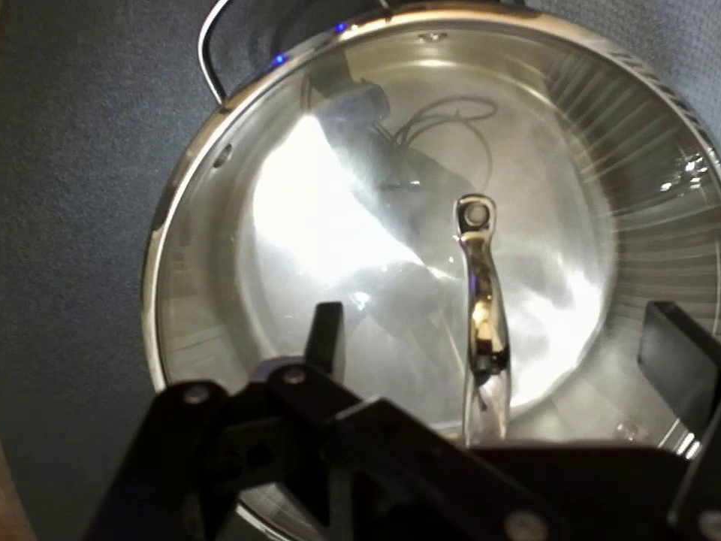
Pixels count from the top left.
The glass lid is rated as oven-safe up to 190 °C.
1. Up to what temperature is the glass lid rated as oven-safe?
The glass lid is rated as oven-safe up to 190 °C.
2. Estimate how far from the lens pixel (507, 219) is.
about 312 millimeters
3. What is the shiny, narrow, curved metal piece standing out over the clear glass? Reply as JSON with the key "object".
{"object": "lid handle"}
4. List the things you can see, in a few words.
Metal pot, glass lid, lid handle, black gripper, dark surface
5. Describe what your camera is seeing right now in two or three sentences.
A shiny metal pot with a clear glass lid sits on a dark surface, seen from above. The lid has a metal rim and a polished metal handle, and bright light reflects off the glass and metal. Parts of a black gripper reach in along the bottom and right of the view.
